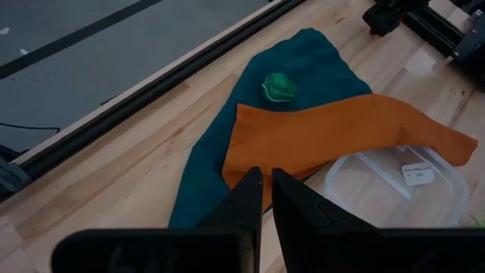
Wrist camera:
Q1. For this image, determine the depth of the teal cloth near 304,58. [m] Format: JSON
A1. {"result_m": 0.467}

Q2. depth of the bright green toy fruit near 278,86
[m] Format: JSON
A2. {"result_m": 0.389}

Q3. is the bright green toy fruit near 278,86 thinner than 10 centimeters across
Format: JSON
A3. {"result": true}

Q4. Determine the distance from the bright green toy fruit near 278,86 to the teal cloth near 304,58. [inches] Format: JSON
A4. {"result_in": 4.8}

